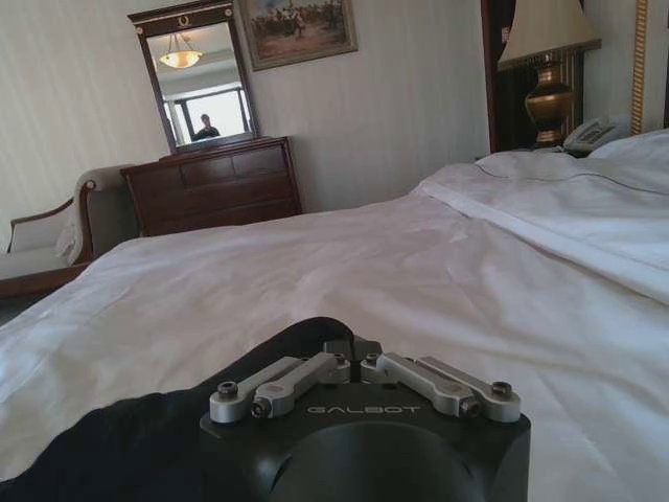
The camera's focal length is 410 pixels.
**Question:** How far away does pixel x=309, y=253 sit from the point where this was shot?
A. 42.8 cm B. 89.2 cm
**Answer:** B

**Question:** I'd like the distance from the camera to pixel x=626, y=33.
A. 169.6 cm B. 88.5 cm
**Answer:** A

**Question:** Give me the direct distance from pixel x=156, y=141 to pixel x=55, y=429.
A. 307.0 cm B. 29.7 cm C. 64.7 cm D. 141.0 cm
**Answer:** A

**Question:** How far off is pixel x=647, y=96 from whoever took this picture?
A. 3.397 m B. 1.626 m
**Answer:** B

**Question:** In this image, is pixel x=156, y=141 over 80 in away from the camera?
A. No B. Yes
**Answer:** B

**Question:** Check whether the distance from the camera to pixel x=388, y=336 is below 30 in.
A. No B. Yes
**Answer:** B

